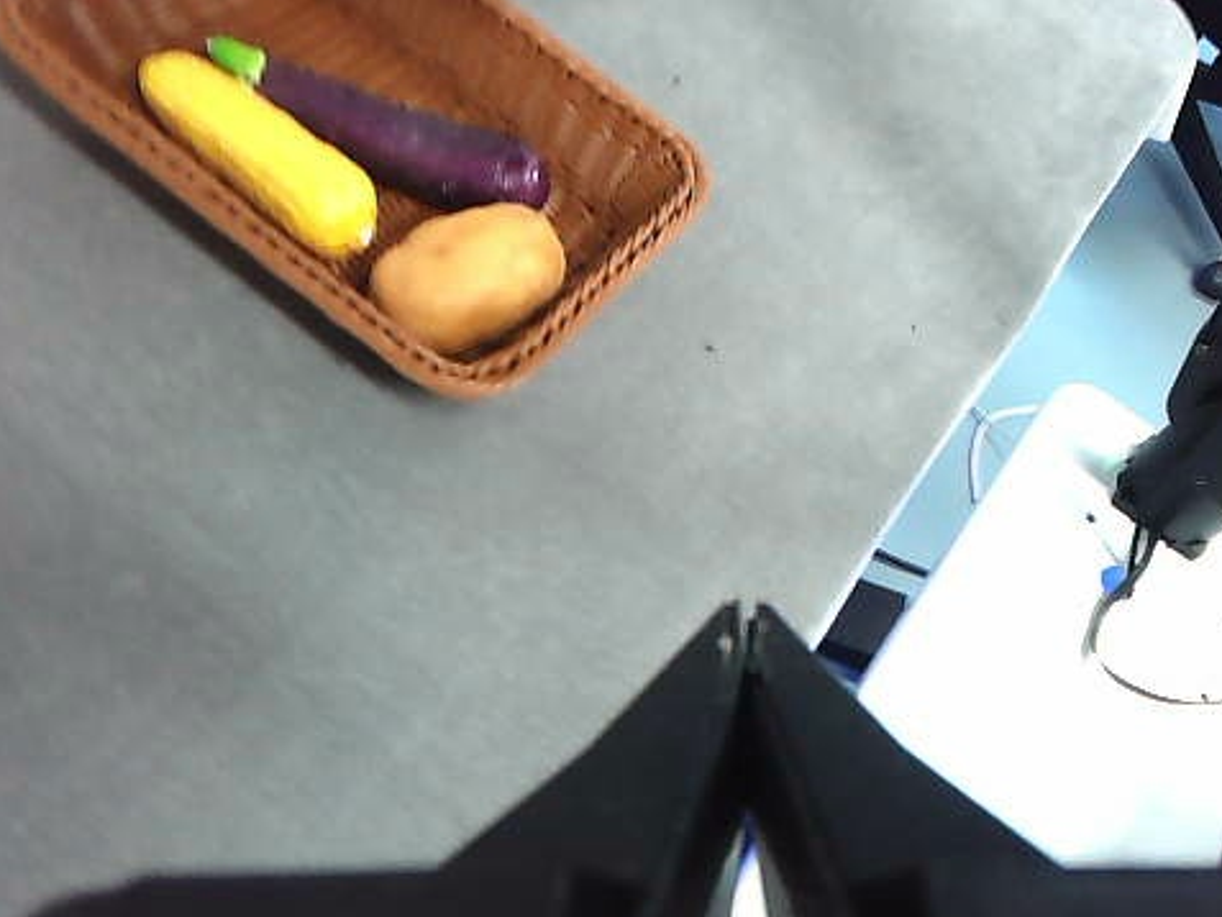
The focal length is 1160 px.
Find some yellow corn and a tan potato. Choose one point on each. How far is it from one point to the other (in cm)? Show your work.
Yellow corn: pixel (257, 149), depth ≈ 53.4 cm
Tan potato: pixel (464, 275), depth ≈ 53.3 cm
Gap across the image ≈ 11.0 cm
Depth gap = 53.4 − 53.3 = 0.1 cm
Straight-line distance = √(gap across the image² + depth gap²) = √(11.0² + 0.1²) = 11.0 cm
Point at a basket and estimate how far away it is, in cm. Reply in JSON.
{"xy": [482, 55], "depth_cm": 60.5}
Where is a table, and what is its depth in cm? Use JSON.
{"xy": [213, 616], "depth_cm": 47.2}
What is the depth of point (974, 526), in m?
0.602
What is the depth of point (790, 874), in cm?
9.4
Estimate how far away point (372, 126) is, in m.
0.574
